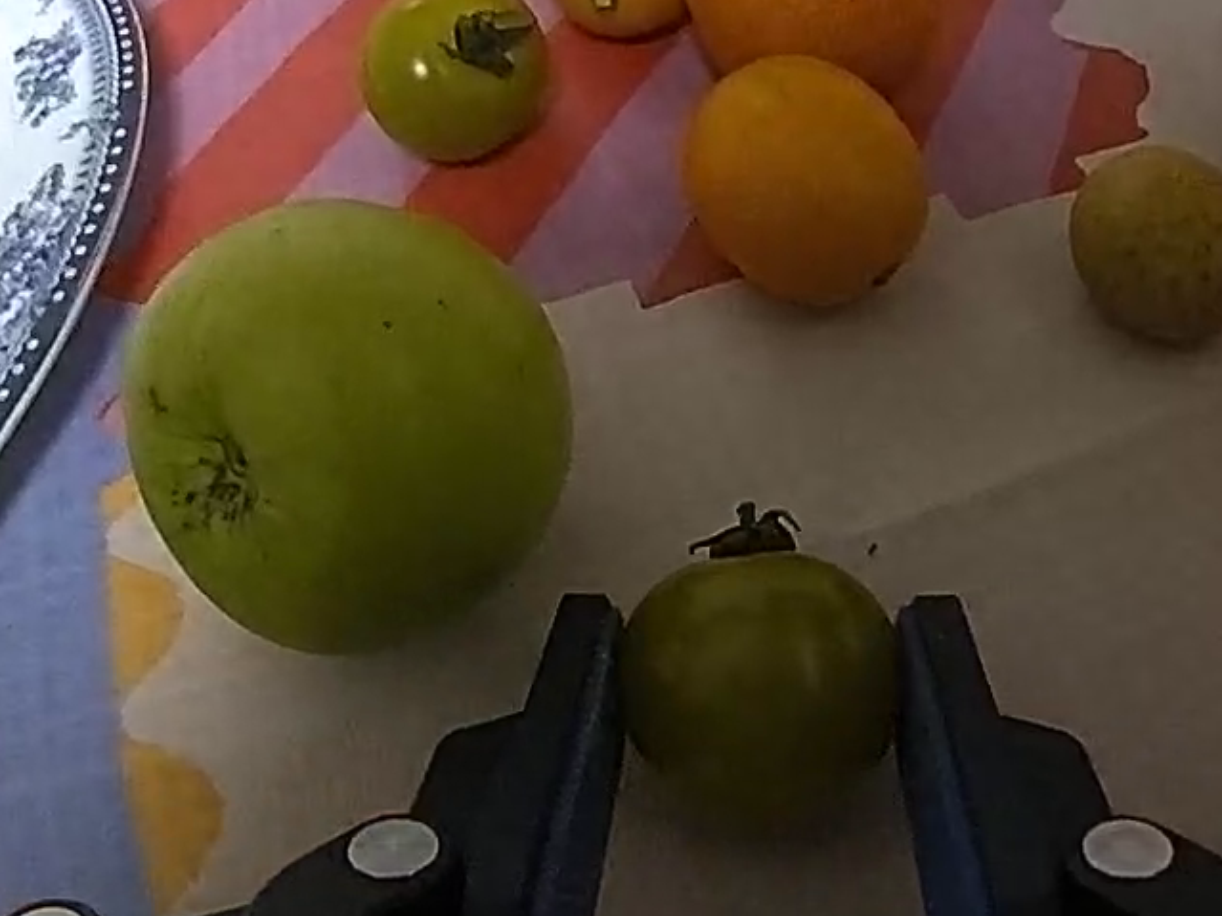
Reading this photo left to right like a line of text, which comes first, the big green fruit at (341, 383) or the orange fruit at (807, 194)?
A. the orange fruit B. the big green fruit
B
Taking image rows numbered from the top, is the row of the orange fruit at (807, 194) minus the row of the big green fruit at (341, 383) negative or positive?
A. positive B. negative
B
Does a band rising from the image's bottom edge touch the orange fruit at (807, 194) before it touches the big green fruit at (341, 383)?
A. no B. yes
A
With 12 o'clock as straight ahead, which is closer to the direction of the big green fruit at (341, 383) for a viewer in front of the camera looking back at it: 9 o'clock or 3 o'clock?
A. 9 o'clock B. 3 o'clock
B
